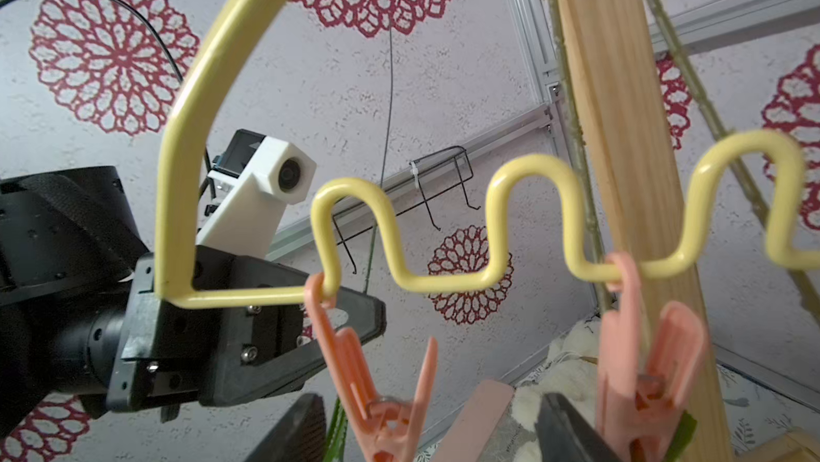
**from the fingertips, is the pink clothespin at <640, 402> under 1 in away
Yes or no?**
No

